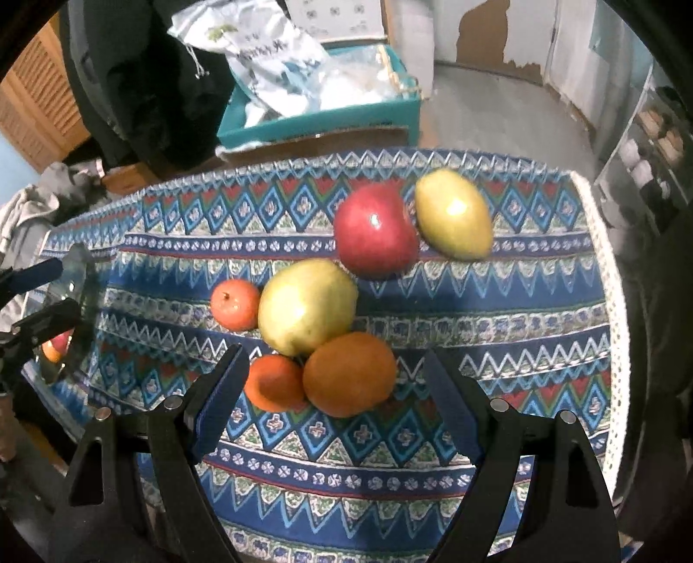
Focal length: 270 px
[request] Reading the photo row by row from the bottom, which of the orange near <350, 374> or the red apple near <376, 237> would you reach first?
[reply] the orange
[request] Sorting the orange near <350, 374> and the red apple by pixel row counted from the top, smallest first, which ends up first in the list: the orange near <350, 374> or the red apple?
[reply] the red apple
